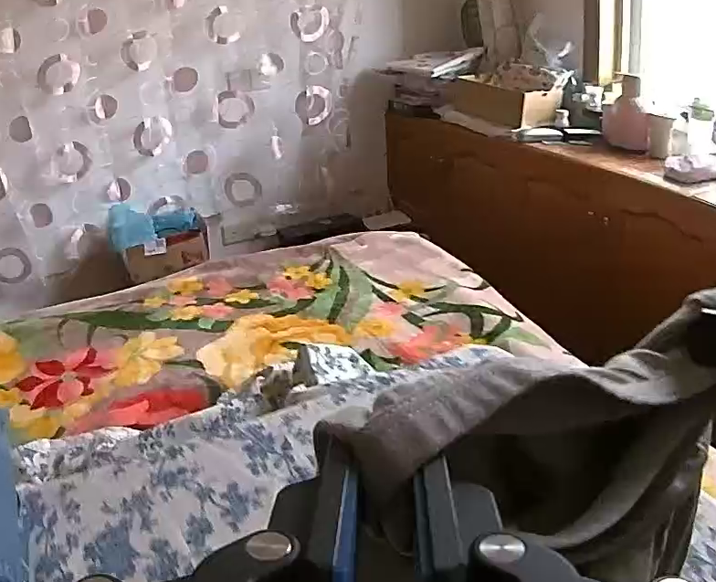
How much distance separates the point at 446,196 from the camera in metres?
2.05

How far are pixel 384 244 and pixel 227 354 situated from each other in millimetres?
607

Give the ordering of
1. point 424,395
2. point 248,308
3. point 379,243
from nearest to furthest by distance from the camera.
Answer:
1. point 424,395
2. point 248,308
3. point 379,243

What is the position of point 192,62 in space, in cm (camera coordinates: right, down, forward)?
(-57.6, -78.6, 178.8)

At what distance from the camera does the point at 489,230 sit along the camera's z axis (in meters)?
1.90

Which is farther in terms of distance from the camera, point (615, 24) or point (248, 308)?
point (615, 24)

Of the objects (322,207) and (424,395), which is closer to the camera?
(424,395)

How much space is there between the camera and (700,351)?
0.468 ft

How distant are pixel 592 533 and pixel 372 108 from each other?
87.23 inches

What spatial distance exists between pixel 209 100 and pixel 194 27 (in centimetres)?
26.7

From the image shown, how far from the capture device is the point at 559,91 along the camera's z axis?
1.75 metres

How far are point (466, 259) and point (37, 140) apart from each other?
61.55 inches

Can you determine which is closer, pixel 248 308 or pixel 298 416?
pixel 298 416

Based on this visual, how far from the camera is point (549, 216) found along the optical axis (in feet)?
5.40

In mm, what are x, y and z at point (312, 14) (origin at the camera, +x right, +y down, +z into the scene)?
(-175, -1018, 1912)

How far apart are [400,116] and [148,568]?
2029 millimetres

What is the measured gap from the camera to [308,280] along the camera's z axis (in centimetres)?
136.9

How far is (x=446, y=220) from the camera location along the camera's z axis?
208.5 centimetres

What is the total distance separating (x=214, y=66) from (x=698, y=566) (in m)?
1.95

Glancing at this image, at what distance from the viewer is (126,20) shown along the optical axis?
1.62m

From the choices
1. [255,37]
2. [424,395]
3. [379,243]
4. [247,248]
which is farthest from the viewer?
[247,248]

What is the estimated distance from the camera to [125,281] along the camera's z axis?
1.93m

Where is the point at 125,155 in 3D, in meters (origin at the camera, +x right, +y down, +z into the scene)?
(-0.802, -0.467, 1.803)
